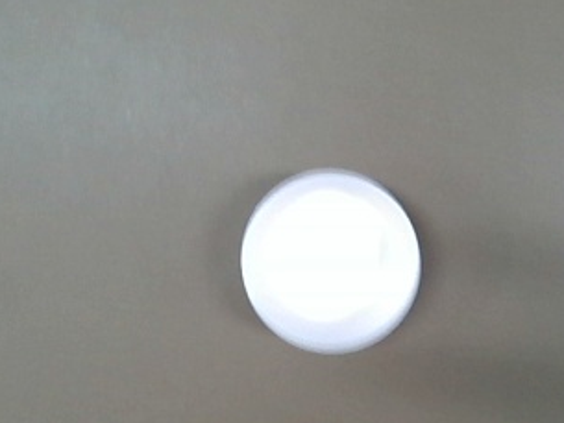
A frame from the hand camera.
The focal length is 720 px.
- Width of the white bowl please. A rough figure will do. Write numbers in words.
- Twelve centimetres
